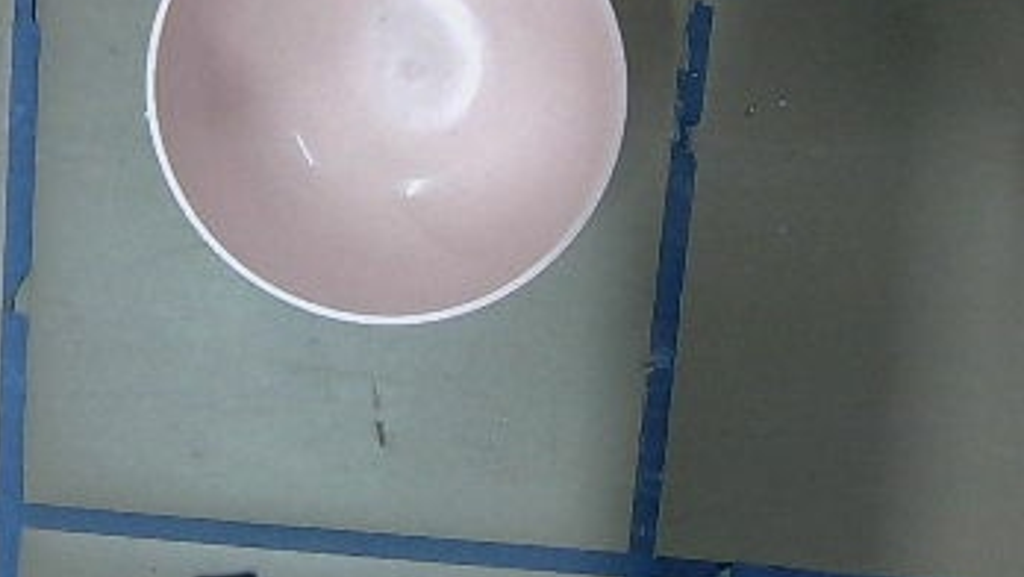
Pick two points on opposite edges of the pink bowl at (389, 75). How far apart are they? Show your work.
Actual size ≈ 14.7 cm
Edges: (148, 86), (625, 86)
Apparent size = 625 − 148 = 477 px
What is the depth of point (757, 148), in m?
0.493
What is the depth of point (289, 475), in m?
0.511
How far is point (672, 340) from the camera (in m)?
0.503
